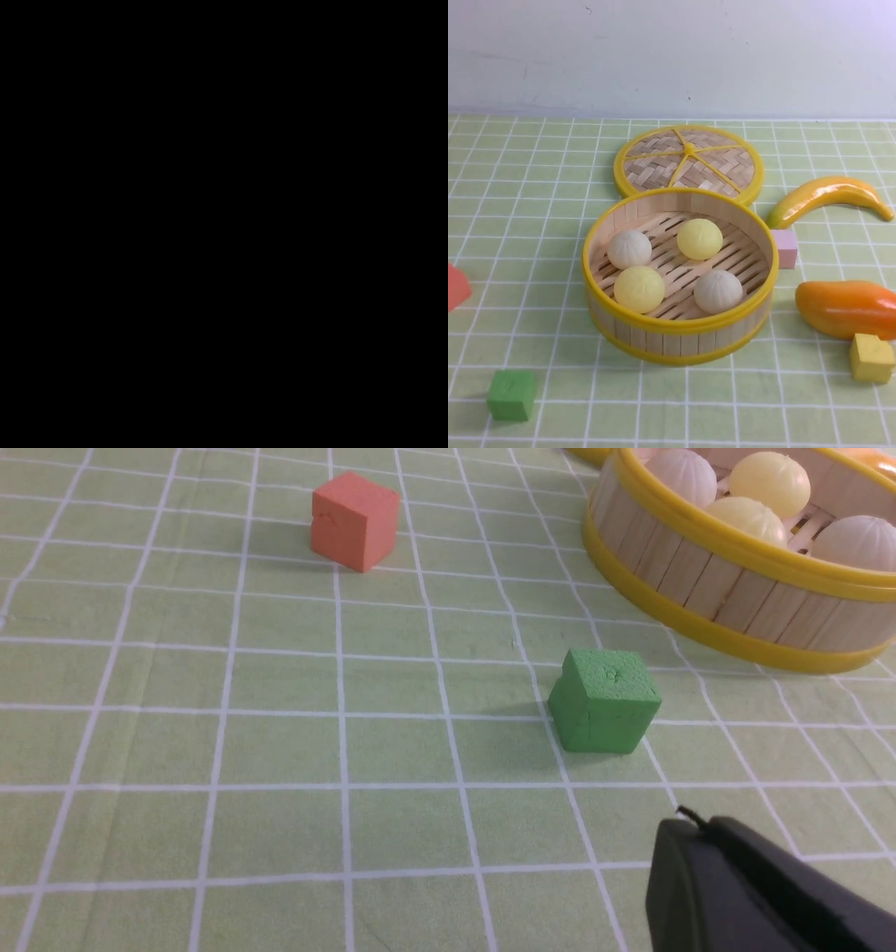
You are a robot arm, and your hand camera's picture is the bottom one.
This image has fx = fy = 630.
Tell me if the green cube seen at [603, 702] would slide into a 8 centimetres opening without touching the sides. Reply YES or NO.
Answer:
YES
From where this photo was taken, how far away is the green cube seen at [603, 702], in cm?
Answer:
about 26.5 centimetres
